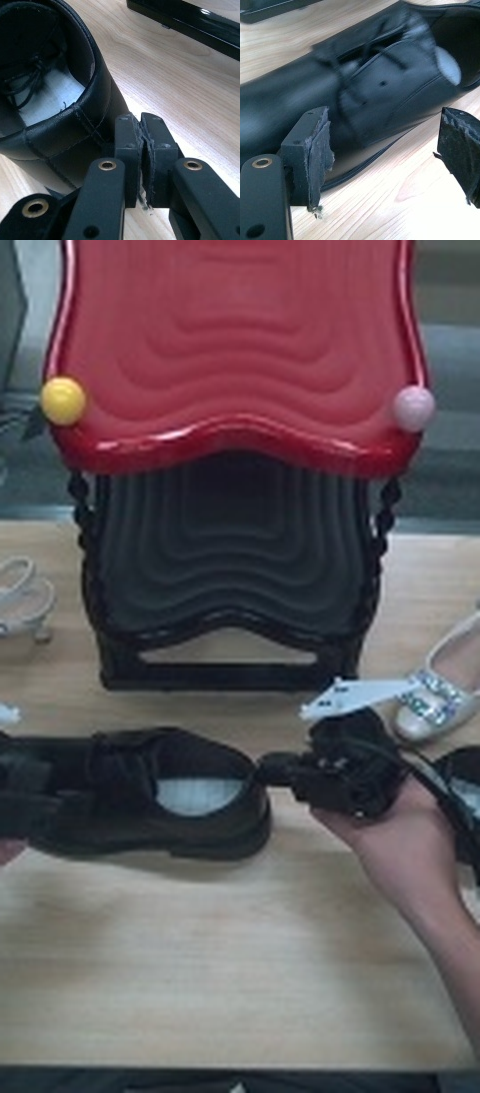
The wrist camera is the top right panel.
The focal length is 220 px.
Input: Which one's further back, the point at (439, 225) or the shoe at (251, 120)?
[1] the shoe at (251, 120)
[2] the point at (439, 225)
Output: 2
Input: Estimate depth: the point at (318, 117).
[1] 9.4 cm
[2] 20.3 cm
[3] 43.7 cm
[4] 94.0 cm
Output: 1
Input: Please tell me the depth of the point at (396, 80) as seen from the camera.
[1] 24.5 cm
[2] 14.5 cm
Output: 2
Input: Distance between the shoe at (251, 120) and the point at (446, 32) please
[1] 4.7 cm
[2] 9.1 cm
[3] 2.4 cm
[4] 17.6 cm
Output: 4
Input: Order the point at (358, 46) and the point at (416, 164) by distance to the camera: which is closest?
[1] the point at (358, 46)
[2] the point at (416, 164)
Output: 1
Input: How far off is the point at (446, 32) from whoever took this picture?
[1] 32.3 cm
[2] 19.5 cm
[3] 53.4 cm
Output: 2
